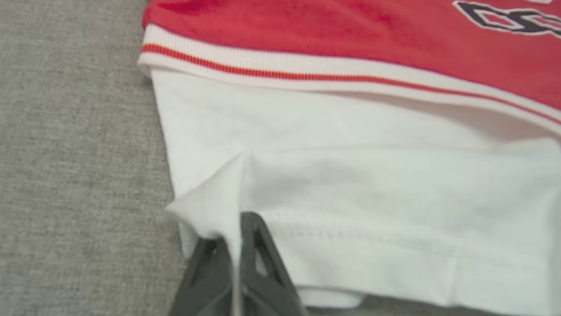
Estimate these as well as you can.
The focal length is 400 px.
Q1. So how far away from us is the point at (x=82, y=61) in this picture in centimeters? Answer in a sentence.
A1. From where the picture was taken, the point at (x=82, y=61) is about 13.1 centimetres away.

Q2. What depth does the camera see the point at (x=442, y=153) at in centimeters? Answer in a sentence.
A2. The z-distance from the camera to the point at (x=442, y=153) is 11.4 centimetres.

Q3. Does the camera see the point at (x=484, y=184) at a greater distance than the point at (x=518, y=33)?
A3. no

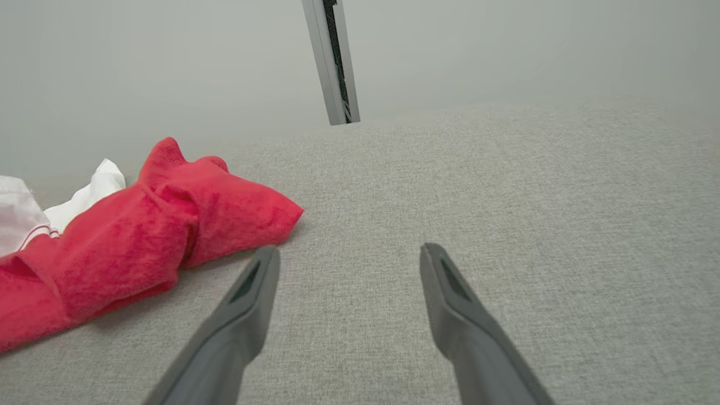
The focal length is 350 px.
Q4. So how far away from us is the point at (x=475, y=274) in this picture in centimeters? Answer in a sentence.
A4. From where the picture was taken, the point at (x=475, y=274) is about 19.5 centimetres away.

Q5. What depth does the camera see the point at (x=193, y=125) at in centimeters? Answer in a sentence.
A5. The z-distance from the camera to the point at (x=193, y=125) is 73.3 centimetres.

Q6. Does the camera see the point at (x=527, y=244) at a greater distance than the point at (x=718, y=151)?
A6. no

